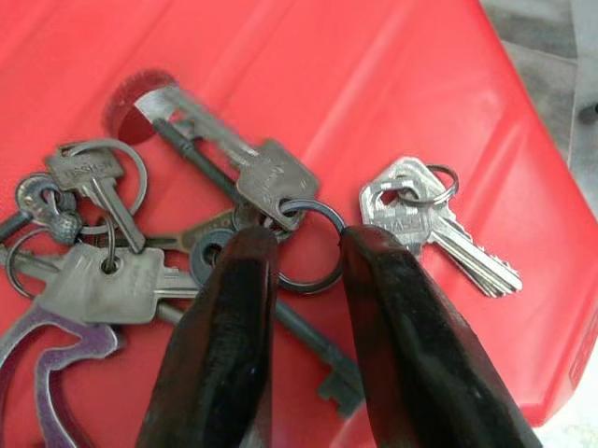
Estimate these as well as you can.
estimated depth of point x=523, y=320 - 11.1 cm
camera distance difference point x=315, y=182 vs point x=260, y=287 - 4.7 cm
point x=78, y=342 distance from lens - 10.3 cm
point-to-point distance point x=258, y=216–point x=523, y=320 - 8.4 cm
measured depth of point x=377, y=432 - 6.9 cm
